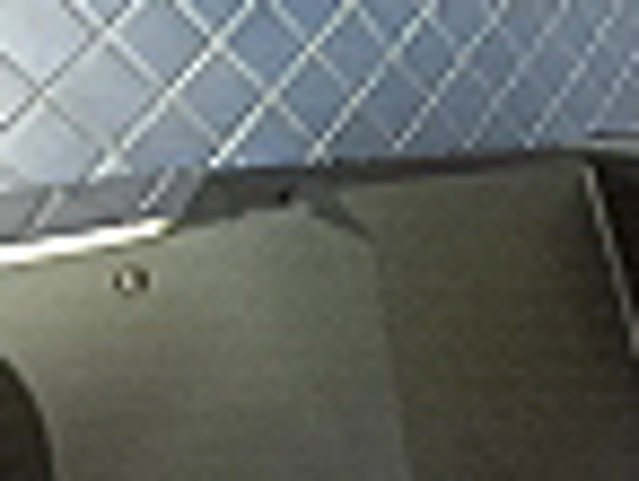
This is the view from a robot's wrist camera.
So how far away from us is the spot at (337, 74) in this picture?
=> About 60.5 cm.
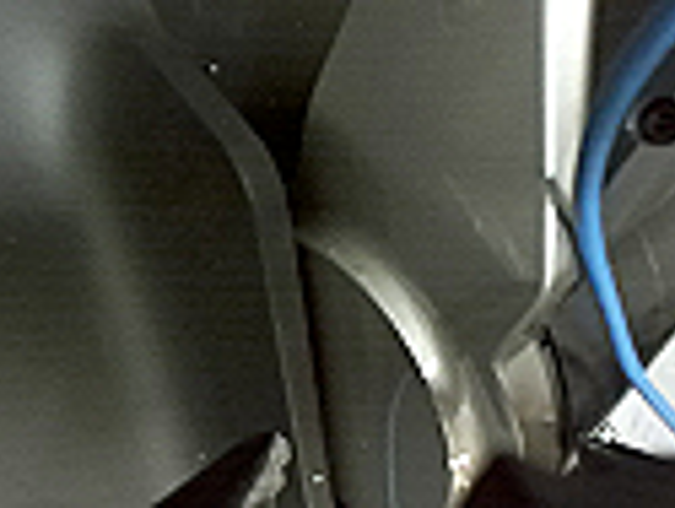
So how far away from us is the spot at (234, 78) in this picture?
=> About 18.7 cm.
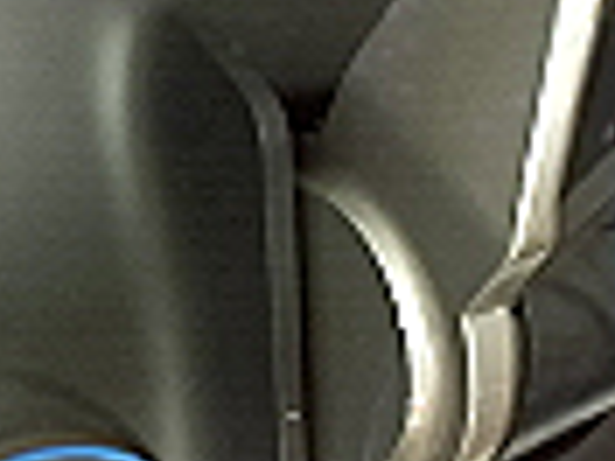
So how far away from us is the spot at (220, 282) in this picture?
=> About 20.7 cm.
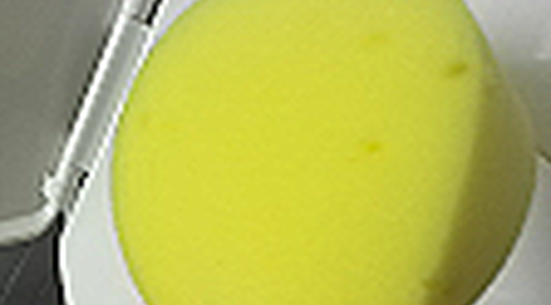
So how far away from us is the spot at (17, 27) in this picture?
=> About 30.2 cm.
